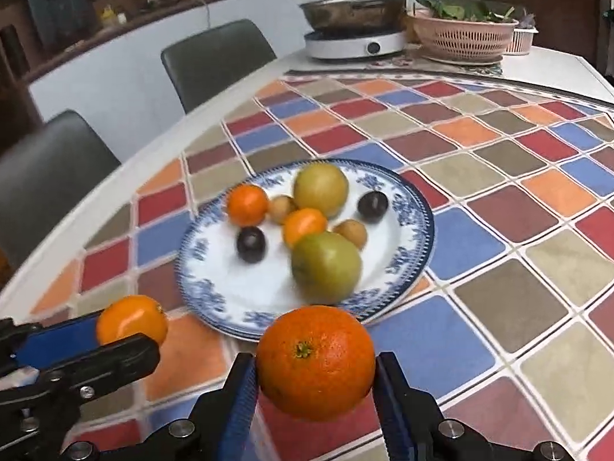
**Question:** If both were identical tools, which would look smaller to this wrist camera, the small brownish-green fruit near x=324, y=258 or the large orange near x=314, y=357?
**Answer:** The small brownish-green fruit.

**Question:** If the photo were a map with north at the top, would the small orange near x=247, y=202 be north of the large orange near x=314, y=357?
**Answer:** Yes.

